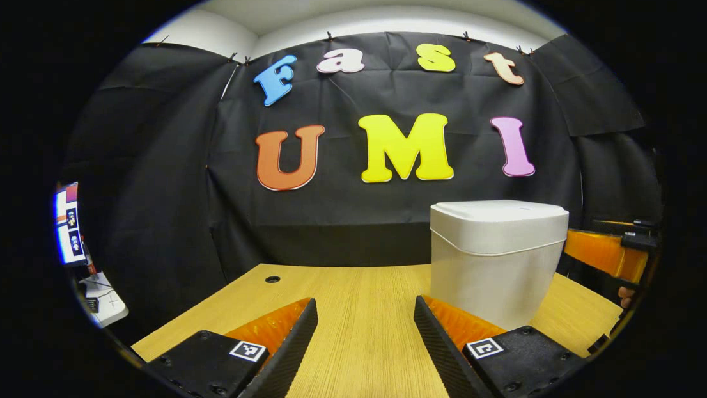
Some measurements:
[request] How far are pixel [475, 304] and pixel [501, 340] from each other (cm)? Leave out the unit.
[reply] 20
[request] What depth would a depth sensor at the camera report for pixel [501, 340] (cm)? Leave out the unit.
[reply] 5
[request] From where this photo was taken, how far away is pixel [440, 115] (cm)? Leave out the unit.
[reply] 68
